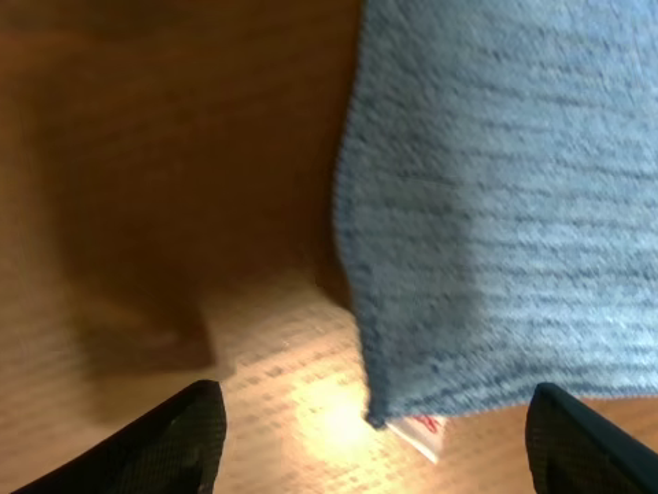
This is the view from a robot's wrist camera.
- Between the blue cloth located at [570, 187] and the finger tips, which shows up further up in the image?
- The blue cloth located at [570, 187].
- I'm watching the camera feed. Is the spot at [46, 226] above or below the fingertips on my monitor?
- Above.
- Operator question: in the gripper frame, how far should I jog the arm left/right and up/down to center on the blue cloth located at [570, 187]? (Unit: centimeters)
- 5.3 cm to the right / 3.5 cm up.
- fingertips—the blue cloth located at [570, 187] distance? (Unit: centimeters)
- Around 7.6 cm.
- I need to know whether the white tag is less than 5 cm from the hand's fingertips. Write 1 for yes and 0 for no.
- 1
